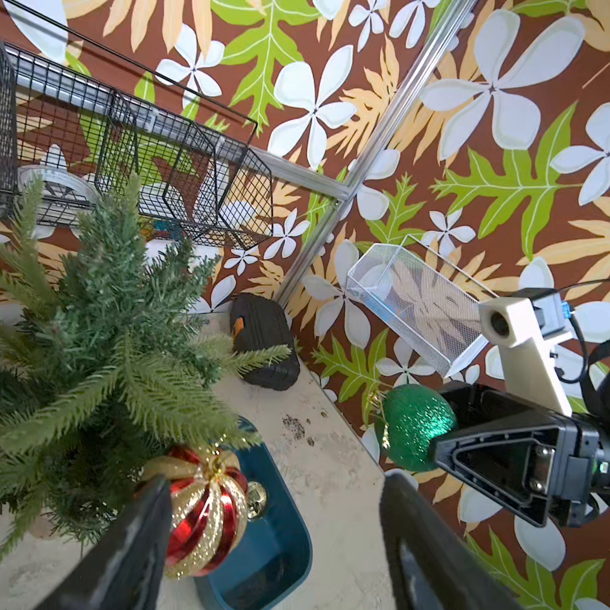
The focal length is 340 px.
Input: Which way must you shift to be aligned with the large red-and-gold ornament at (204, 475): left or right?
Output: Left.
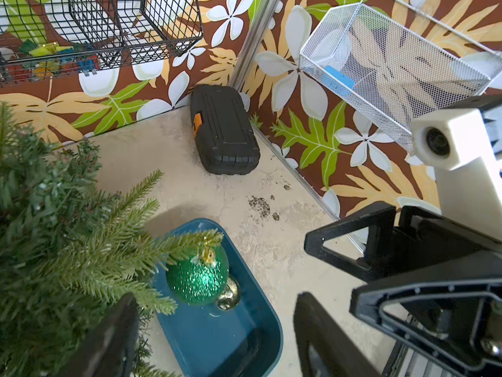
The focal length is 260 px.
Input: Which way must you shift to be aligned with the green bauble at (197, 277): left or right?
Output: Left.
